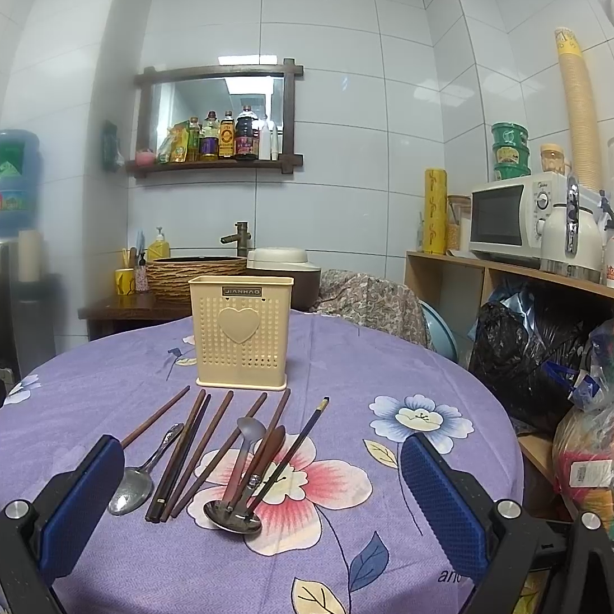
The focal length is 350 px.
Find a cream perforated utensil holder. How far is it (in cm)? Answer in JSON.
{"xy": [239, 314], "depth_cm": 45.6}
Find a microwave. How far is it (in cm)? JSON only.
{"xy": [510, 210], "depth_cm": 77.1}
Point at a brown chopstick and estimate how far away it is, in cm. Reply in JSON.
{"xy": [230, 440], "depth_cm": 35.8}
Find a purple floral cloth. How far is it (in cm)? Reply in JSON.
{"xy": [330, 607], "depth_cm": 16.4}
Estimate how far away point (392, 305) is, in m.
1.029
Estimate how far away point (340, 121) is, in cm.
127.5
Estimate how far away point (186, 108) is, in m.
1.287
